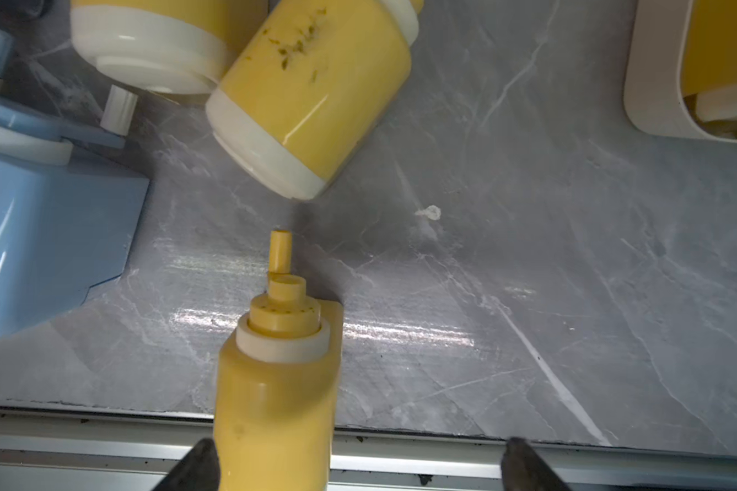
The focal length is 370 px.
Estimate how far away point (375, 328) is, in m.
0.21
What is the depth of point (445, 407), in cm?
22.1
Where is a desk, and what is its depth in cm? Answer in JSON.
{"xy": [587, 268], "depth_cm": 21.1}
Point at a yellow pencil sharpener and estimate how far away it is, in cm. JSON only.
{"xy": [273, 417], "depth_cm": 12.6}
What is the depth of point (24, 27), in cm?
18.7
